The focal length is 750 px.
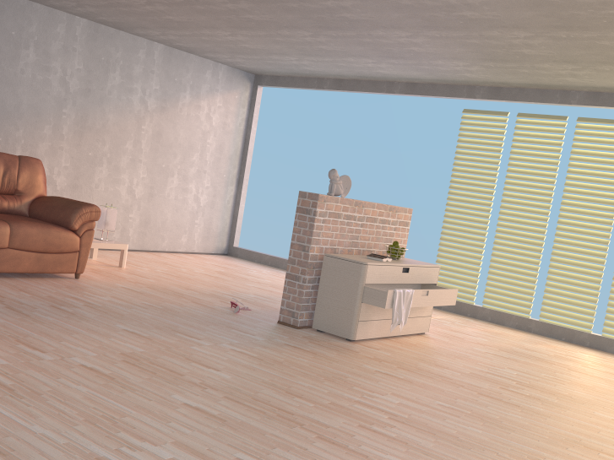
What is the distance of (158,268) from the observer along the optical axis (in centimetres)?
789

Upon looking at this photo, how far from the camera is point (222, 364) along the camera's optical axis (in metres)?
4.34

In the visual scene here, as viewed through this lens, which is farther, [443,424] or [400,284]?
[400,284]

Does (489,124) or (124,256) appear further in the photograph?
(489,124)

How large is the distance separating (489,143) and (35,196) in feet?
15.1

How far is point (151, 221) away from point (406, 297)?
446 centimetres

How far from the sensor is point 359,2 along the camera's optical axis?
5488 mm

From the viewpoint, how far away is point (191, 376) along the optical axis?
398cm

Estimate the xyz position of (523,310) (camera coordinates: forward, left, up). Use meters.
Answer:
(7.68, -2.24, -0.83)

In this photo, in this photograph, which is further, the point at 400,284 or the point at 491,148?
the point at 491,148

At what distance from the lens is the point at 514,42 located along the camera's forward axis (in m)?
5.88

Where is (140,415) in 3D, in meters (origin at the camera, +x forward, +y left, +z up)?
(3.24, 0.72, -0.81)

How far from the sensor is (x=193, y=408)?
346 centimetres

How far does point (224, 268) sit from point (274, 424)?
17.9ft

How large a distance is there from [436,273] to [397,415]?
2710mm

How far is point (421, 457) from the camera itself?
326 centimetres

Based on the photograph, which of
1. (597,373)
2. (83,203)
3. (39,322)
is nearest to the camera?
(39,322)

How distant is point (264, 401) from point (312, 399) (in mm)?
295

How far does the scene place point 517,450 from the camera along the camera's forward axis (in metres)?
3.58

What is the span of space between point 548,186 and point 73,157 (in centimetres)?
505

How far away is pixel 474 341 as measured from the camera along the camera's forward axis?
6503 mm

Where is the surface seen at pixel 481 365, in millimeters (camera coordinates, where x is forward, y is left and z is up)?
(5487, -1295, -1007)

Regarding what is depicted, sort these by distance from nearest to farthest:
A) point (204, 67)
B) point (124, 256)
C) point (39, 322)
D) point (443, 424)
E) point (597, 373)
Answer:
point (443, 424)
point (39, 322)
point (597, 373)
point (124, 256)
point (204, 67)
